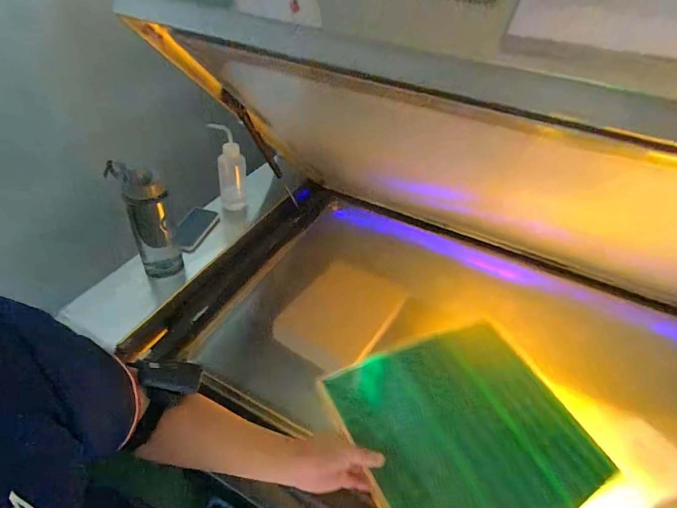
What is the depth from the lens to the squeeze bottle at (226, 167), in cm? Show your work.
Opposite edges: (223, 125), (239, 211)
Physical size across the line of sight ~ 24.4 cm
Apparent size = sqrt((239 - 223)**2 + (211 - 125)**2) = 87 px
Focal length ~ 360 px
Depth = focal length * physical size / apparent size = 360 * 24.4 / 87 = 101.0 cm
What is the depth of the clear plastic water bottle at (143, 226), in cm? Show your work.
Opposite edges: (113, 160), (164, 278)
Physical size across the line of sight ~ 27.2 cm
Apparent size = sqrt((164 - 113)**2 + (278 - 160)**2) = 129 px
Depth = focal length * physical size / apparent size = 360 * 27.2 / 129 = 75.9 cm
